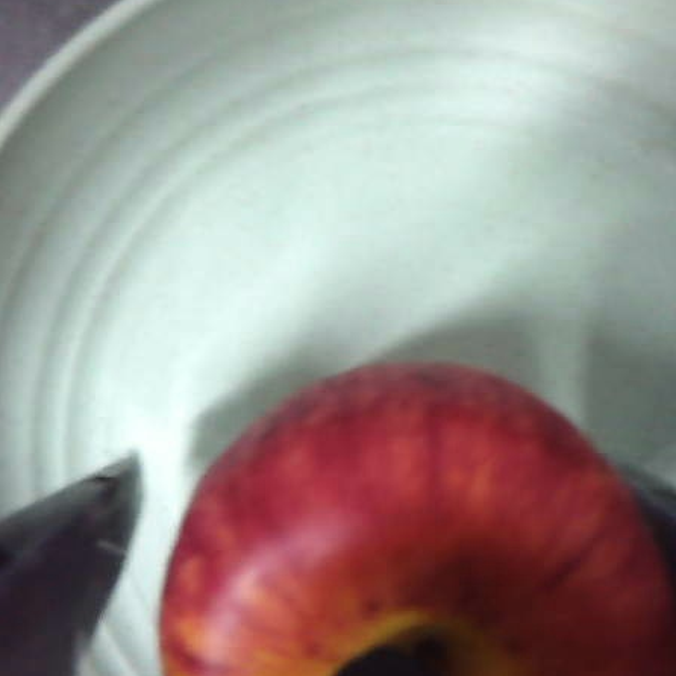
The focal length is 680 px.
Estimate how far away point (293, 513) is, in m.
0.072
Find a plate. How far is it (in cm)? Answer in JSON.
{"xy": [572, 185], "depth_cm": 12.4}
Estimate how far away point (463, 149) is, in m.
0.127
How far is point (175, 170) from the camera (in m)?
0.127
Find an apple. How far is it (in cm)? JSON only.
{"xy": [414, 510], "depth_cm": 7.1}
